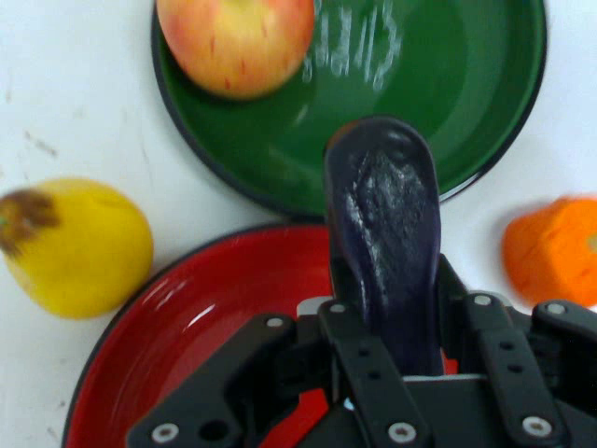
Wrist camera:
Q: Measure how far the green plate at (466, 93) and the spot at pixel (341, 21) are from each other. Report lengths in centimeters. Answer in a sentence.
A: Between the green plate at (466, 93) and the spot at pixel (341, 21), the distance is 8.6 centimeters.
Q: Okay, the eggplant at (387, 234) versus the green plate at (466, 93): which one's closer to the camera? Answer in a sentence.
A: Depth-wise, of the eggplant at (387, 234) and the green plate at (466, 93), the nearer is the eggplant.
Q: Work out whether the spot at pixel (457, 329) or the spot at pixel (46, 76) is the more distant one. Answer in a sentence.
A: Comparing how far the spot at pixel (457, 329) and the spot at pixel (46, 76) are from the camera, the farther is the spot at pixel (46, 76).
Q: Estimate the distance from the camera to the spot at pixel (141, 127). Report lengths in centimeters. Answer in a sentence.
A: From the lens, the spot at pixel (141, 127) is about 33.2 centimeters away.
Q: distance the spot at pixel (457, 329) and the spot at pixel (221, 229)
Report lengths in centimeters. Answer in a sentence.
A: In the real scene, the spot at pixel (457, 329) and the spot at pixel (221, 229) are separated by 19.2 centimeters, point to point.
